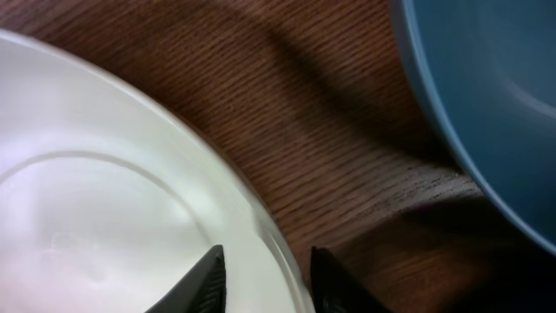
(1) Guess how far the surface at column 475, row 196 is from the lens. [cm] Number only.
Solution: 11.8
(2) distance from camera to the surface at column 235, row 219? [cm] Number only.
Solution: 11.9
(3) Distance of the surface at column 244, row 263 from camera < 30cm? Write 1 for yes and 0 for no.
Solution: 1
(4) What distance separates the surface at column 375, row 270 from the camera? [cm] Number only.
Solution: 12.8
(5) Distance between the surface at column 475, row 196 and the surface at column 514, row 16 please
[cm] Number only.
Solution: 7.0
